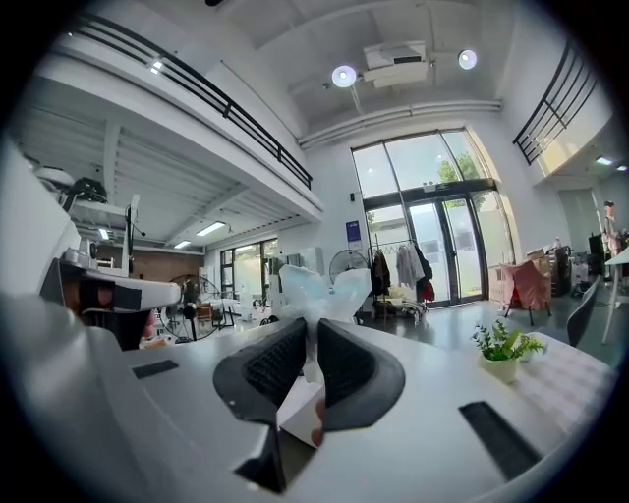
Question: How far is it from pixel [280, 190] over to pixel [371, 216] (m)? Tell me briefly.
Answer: Between pixel [280, 190] and pixel [371, 216], the distance is 2.23 metres.

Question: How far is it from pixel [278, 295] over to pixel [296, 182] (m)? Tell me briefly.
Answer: Between pixel [278, 295] and pixel [296, 182], the distance is 2.52 metres.

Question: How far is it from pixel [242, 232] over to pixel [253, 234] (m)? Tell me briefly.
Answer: Between pixel [242, 232] and pixel [253, 234], the distance is 0.50 metres.

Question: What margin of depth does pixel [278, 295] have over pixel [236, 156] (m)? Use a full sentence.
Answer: Behind pixel [236, 156], at a greater camera distance, sits pixel [278, 295], by 1.90 metres.

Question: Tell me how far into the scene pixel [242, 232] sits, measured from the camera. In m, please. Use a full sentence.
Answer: The distance between the camera and pixel [242, 232] comes out to 4.76 metres.

